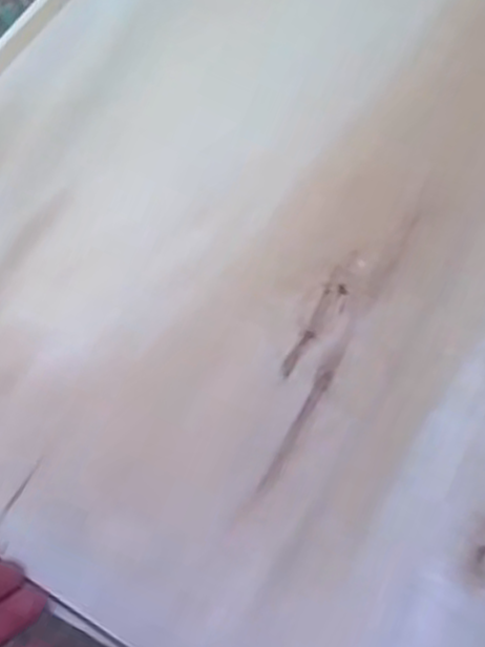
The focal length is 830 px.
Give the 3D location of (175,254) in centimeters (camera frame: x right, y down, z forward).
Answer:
(-4.6, -4.7, 55.5)

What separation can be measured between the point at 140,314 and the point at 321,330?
4.64 inches

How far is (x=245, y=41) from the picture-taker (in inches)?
24.37

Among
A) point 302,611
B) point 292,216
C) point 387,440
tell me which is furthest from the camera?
point 292,216

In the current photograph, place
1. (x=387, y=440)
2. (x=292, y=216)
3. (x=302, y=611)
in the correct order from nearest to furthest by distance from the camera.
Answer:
1. (x=302, y=611)
2. (x=387, y=440)
3. (x=292, y=216)

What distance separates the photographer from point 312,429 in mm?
511

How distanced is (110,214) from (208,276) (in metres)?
0.08

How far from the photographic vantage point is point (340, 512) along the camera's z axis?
49.5 cm

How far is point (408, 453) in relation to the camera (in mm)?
518

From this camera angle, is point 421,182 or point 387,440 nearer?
point 387,440

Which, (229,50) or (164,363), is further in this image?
(229,50)

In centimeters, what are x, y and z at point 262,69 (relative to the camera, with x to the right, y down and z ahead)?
(1.5, -19.1, 61.2)

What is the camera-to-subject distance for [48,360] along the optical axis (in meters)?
0.52

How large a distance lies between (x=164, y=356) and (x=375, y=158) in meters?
0.21

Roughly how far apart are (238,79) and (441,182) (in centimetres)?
16.6

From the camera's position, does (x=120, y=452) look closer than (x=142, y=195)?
Yes

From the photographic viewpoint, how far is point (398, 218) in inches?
22.82

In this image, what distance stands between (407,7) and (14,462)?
44.7 cm

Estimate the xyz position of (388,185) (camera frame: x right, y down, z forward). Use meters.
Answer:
(0.103, -0.099, 0.590)

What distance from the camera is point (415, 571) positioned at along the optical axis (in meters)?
0.49

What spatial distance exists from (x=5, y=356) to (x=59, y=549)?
124 millimetres

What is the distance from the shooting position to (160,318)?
53.7cm

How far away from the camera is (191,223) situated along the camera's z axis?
0.57 m
